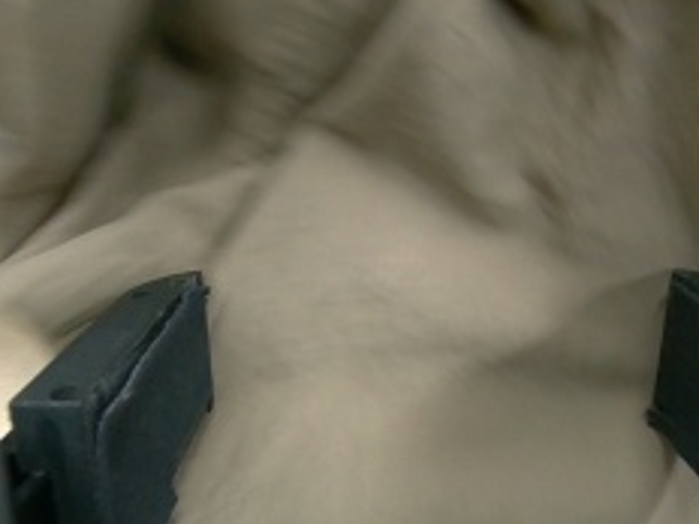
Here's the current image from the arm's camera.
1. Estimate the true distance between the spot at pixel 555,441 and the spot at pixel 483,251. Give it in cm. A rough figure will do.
3cm
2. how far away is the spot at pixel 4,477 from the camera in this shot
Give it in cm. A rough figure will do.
About 6cm from the camera.
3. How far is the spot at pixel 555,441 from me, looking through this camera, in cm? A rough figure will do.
I'd estimate 10cm.
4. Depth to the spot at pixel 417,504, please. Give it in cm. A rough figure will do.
Maybe 9cm.
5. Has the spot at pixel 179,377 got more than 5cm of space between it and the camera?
Yes
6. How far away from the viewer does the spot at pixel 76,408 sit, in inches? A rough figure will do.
It's 3in away.
